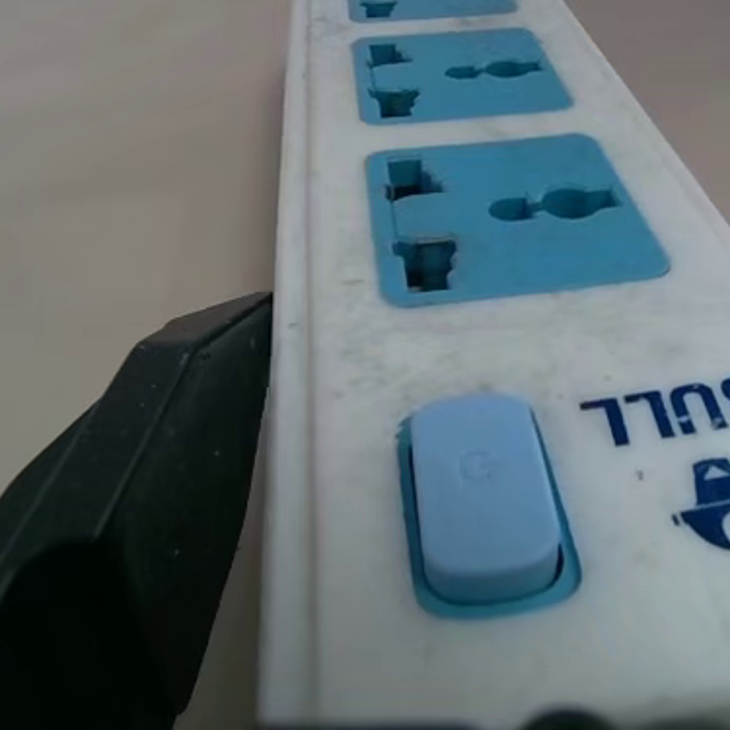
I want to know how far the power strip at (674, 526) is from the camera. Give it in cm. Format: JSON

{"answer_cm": 6.6}

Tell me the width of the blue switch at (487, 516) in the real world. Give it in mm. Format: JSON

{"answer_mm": 12}

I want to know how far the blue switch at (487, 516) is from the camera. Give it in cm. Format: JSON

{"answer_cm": 6.4}

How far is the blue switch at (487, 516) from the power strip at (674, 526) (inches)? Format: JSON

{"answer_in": 0.6}

